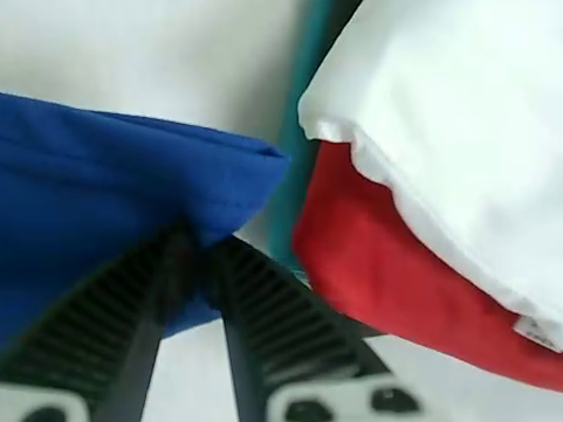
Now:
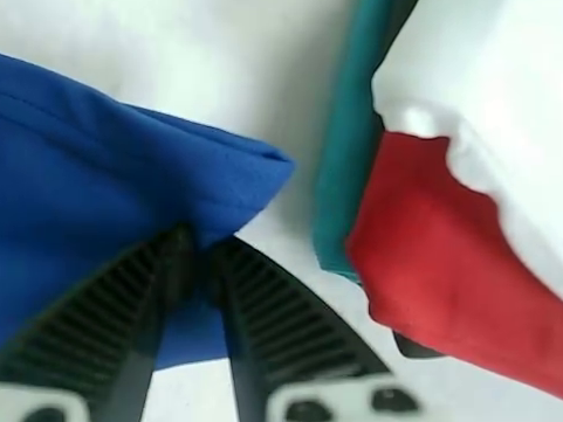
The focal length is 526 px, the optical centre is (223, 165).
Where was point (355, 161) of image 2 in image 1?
[300, 179]
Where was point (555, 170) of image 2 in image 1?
[432, 163]
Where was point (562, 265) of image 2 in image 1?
[445, 238]
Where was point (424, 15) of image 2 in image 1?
[335, 56]
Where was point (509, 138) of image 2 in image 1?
[395, 140]
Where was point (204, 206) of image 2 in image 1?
moved
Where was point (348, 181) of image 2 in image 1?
[295, 196]
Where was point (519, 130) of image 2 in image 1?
[402, 134]
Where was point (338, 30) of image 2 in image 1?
[286, 76]
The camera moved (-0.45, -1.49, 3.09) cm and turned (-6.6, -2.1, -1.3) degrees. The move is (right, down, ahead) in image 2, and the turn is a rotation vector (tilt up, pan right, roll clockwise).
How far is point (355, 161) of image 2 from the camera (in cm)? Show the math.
Same point in image 1: (300, 179)
Lens distortion: small
Corrected for the turn = (300, 179) rotated by (6.6, 2.1, 1.3) degrees = (320, 120)
Disparity in y = 120 - 161 = -41 px
Pixels from centre = 120 - 165 = -45 px
Depth = (focal length · move down - pixels from centre · move ahead) / disparity = (526 · (-1.49) - (-45) · 3.09) / (-41) = (-783.74 - (-139.05)) / (-41) = -644.69 / (-41) = 15.7 cm
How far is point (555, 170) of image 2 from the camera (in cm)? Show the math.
Same point in image 1: (432, 163)
Lens distortion: small
Corrected for the turn = (432, 163) rotated by (6.6, 2.1, 1.3) degrees = (457, 107)
Disparity in x = 457 - 555 = -98 px
Pixels from centre = 457 - 223 = 234 px
Depth = (focal length · move right - pixels from centre · move ahead) / disparity = (526 · (-0.45) - 234 · 3.09) / (-98) = (-236.7 - 723.06) / (-98) = -959.76 / (-98) = 9.8 cm
